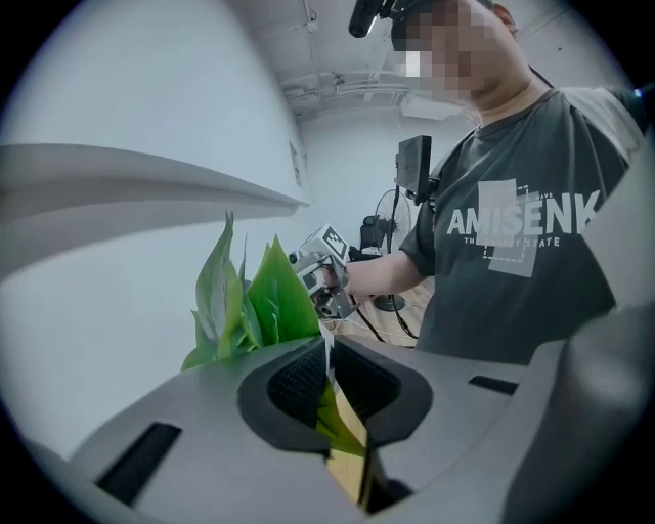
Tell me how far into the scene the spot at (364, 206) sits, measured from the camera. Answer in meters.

2.475m

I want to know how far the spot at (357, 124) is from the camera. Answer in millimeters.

2101mm

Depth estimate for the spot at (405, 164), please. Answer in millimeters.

205mm

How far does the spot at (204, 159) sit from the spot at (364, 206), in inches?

95.9in

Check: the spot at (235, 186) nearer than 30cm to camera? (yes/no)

No

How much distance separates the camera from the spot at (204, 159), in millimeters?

359mm

